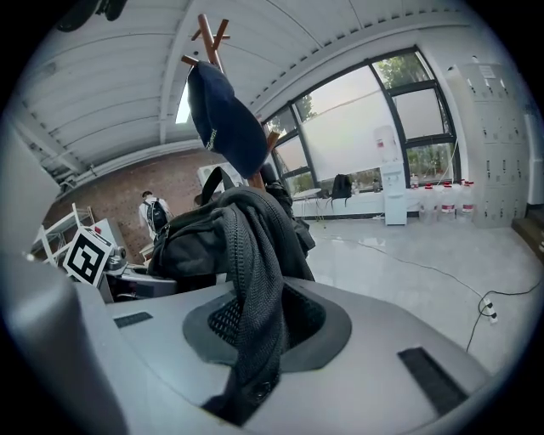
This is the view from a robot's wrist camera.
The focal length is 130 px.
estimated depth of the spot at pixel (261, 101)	2.1 m.
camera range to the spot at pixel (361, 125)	1.6 m.
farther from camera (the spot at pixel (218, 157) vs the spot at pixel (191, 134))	The spot at pixel (218, 157).
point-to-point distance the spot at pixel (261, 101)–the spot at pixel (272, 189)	3.0 m.
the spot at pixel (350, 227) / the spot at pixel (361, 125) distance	1.7 m.
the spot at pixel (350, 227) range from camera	1.8 m.
